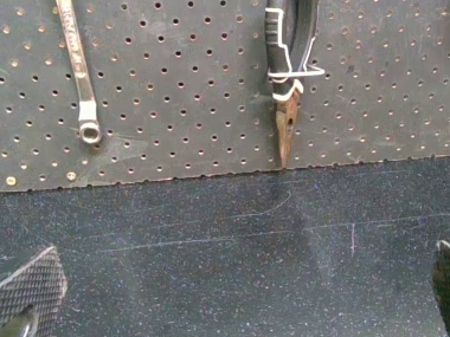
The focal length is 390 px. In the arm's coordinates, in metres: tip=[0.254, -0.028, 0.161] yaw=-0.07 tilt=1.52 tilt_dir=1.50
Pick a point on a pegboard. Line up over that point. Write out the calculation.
Pegboard: pixel (402, 89)
Where the gripper would land: below the picture
Error right in the picture ≈ 0.136 m
Error up in the picture ≈ 0.271 m
Picture right, in the arm's axes = (cos(yaw), sin(yaw)) = (cos(-0.07), sin(-0.07)) = (0.998, -0.070)
Picture up, in the arm's axes = (-sin(yaw), cos(yaw)) = (0.070, 0.998)
Move = error right × picture right + error up × picture up = 0.136 × (0.998, -0.070) + 0.271 × (0.070, 0.998) = (0.155, 0.261) m
Target = tip + move = (0.254, -0.028) + (0.155, 0.261) = (0.409, 0.233) m
Distance to move = √(0.155² + 0.261²) = 0.304 m
Lined up already (within 0.02 m)? 0.304 ≥ 0.02, so no
